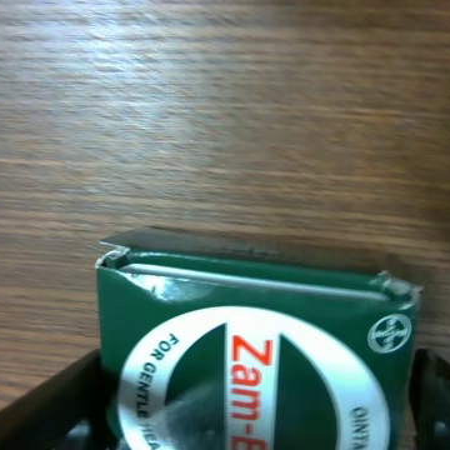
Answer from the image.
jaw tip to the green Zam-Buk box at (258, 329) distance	27 millimeters.
